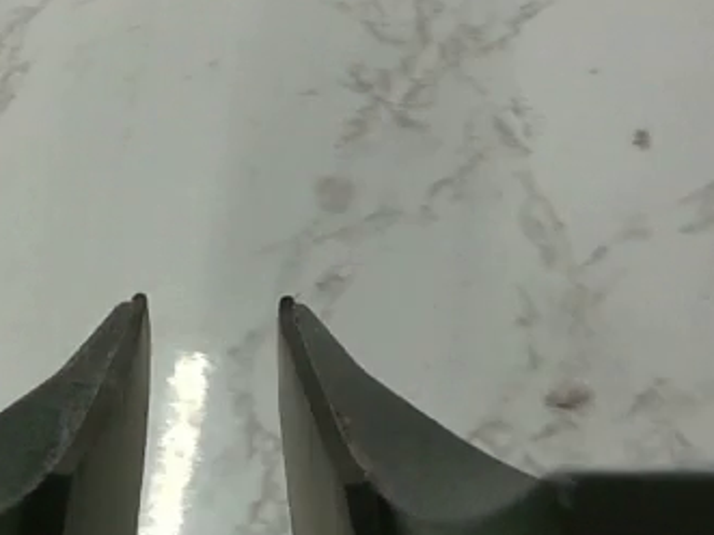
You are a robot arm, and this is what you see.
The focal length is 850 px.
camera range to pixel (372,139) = 28.8 centimeters.
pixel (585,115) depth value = 28.0 centimeters.
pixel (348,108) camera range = 29.0 centimeters.
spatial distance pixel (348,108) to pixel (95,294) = 11.0 centimeters.
